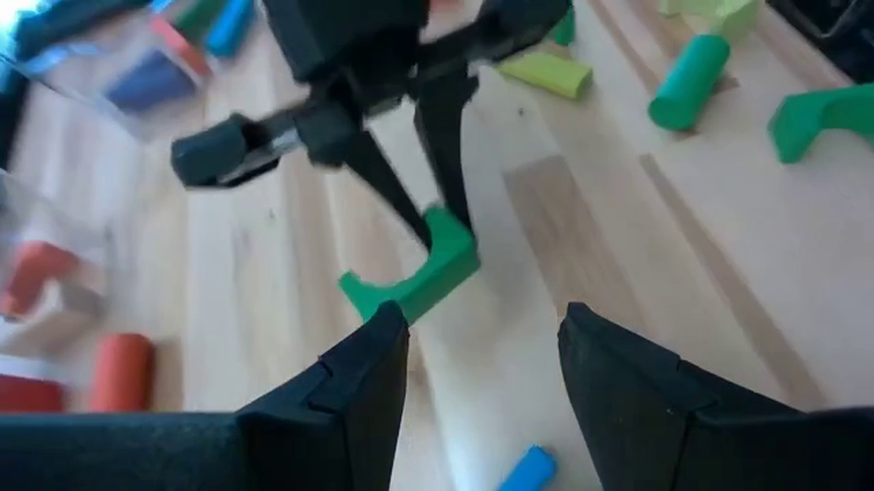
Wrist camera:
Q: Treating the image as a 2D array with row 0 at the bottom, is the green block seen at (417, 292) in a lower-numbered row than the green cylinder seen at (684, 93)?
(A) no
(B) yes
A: B
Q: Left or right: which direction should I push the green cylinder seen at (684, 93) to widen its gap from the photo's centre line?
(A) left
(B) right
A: B
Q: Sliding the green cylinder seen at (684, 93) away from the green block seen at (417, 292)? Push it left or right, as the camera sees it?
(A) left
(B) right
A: B
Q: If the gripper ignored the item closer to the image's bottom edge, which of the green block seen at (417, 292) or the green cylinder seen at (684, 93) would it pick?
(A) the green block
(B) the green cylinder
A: B
